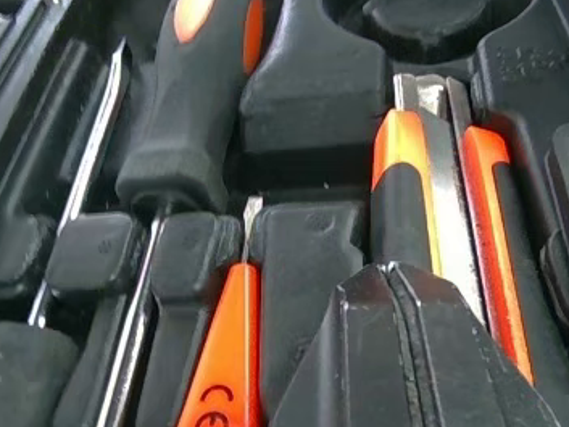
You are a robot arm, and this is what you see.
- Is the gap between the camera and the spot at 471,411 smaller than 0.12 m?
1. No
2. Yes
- 2
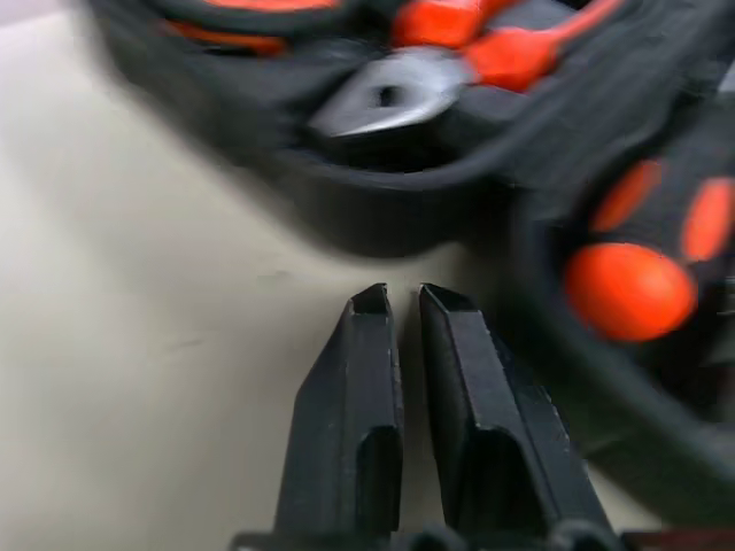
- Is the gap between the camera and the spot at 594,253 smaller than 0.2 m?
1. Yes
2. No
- 1
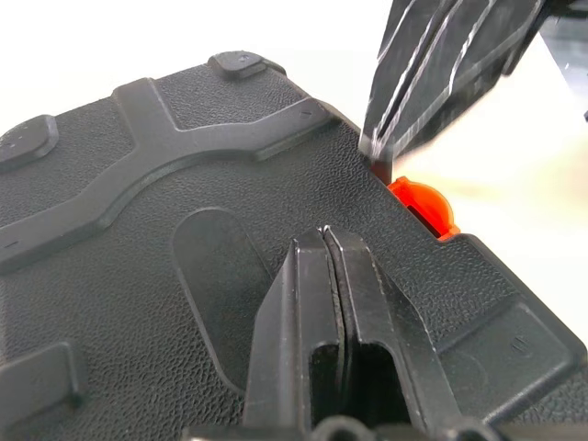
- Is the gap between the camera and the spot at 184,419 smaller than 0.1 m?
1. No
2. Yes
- 2
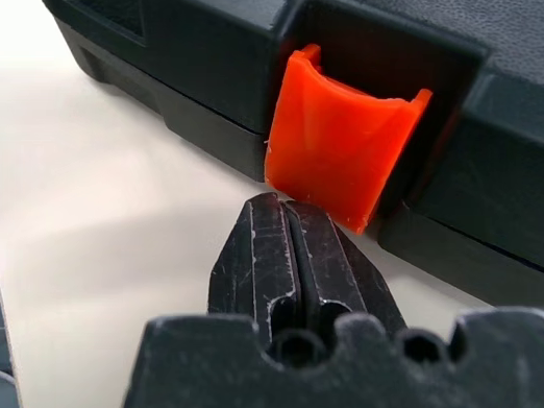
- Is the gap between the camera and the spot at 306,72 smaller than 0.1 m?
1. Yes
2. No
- 1
